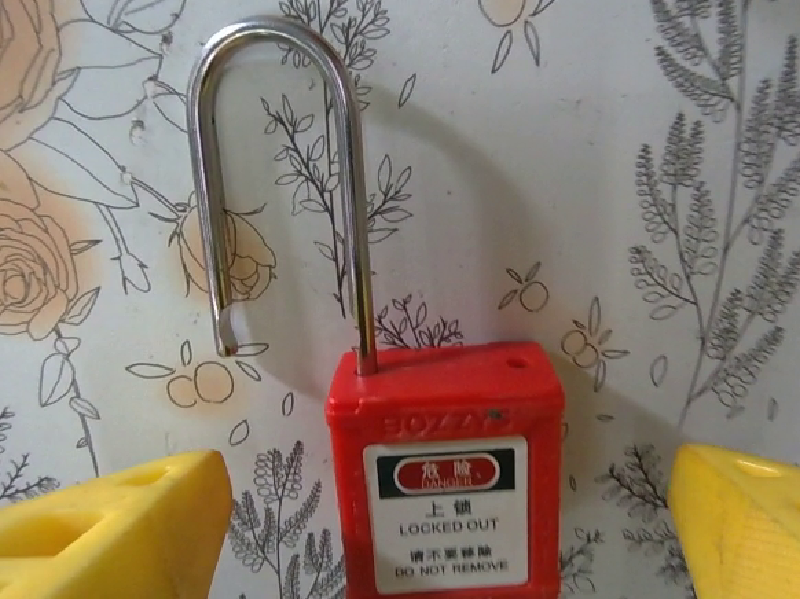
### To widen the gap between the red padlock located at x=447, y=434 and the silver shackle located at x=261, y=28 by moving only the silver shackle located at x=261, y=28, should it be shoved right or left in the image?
Left

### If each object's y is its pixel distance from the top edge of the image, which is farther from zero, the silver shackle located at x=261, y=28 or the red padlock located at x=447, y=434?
The red padlock

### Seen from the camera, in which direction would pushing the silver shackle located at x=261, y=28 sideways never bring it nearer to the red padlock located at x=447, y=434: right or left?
Left

